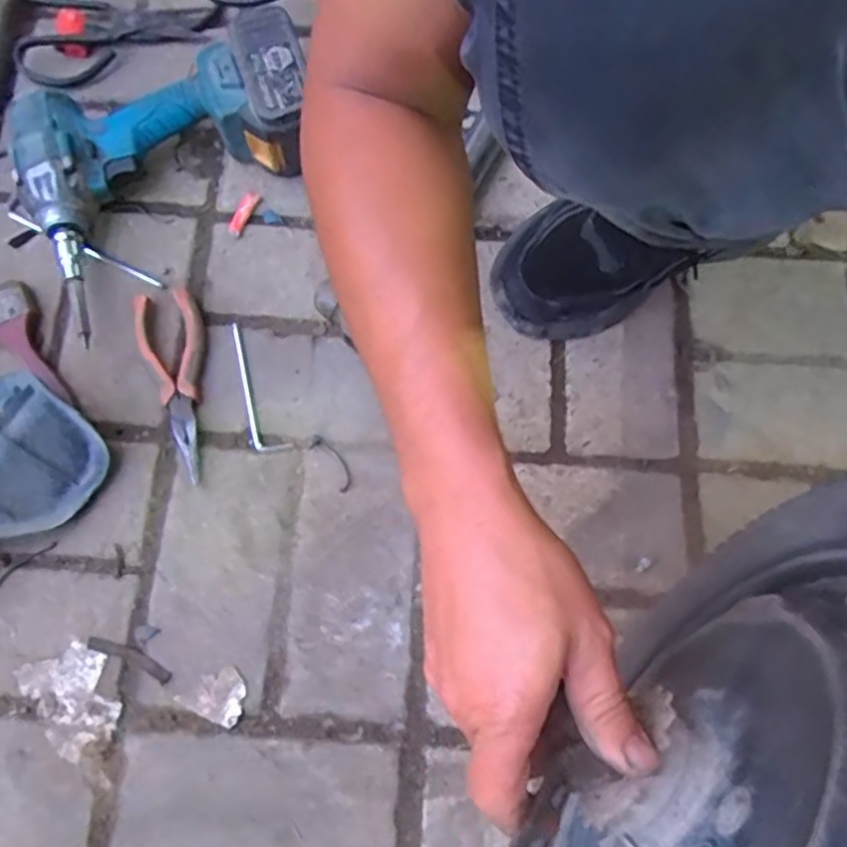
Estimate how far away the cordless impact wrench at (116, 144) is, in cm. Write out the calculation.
Edge pixels: (11, 214), (303, 51)
Real size parallel to the image plane ≈ 26.9 cm
Apparent size = √((303 − 11)² + (214 − 51)²) = 334 px
Focal length ≈ 680 px
Distance from the camera = focal length × real size / apparent size = 680 × 26.9 / 334 = 54.8 cm
